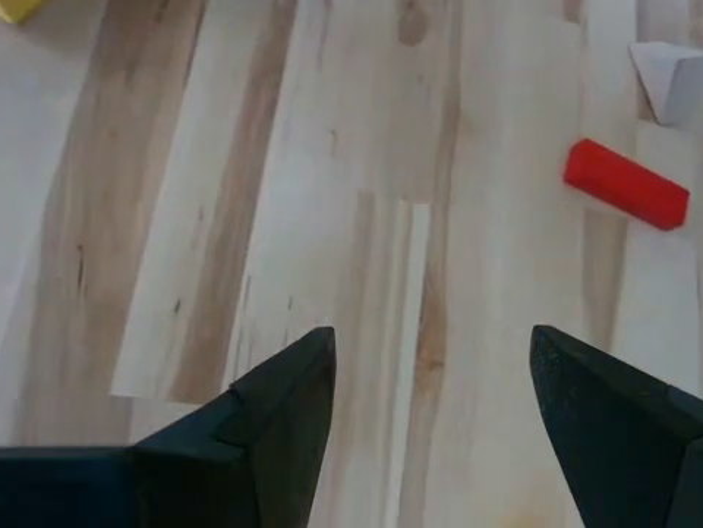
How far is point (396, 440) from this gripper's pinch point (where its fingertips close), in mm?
130

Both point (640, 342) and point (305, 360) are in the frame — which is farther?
point (640, 342)

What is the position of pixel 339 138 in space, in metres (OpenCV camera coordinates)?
(-0.006, -0.064, 0.247)

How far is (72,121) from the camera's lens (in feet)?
0.738

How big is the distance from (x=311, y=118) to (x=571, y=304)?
0.563 ft

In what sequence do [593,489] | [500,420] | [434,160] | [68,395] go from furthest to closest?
[434,160]
[500,420]
[68,395]
[593,489]

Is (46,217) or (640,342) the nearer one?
(46,217)

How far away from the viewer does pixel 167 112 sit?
0.766 ft

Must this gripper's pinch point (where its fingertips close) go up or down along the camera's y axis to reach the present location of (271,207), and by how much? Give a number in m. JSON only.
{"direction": "up", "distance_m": 0.047}

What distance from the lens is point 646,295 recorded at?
260mm

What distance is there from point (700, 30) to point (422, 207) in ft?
0.840

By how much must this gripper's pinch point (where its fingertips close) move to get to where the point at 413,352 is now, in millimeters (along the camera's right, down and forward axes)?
(10, 23, 123)

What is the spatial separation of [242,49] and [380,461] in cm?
21.3

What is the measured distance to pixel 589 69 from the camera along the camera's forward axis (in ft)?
0.938

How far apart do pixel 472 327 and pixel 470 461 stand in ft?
0.213

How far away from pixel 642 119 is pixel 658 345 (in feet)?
0.467

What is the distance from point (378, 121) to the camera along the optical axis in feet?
0.829

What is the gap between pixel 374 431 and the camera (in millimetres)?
221

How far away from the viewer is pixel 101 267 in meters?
0.215

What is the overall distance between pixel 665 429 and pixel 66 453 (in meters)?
0.066

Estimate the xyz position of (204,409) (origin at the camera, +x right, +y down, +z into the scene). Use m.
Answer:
(-0.021, 0.021, 0.070)

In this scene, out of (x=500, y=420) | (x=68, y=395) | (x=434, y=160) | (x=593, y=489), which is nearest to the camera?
(x=593, y=489)

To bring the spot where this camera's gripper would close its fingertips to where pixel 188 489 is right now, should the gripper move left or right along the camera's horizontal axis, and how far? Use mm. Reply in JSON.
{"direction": "left", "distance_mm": 36}

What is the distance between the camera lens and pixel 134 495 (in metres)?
0.038

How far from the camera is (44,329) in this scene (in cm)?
20.6

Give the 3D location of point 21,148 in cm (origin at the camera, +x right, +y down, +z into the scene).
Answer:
(-14.2, -5.0, 21.9)
